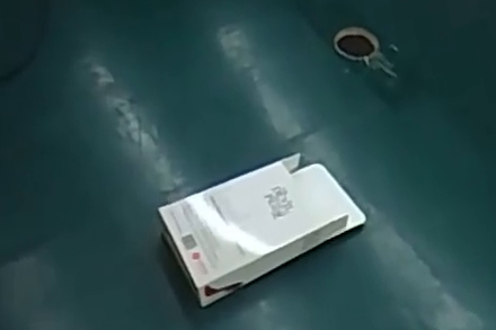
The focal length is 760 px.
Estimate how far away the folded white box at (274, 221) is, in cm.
75.8
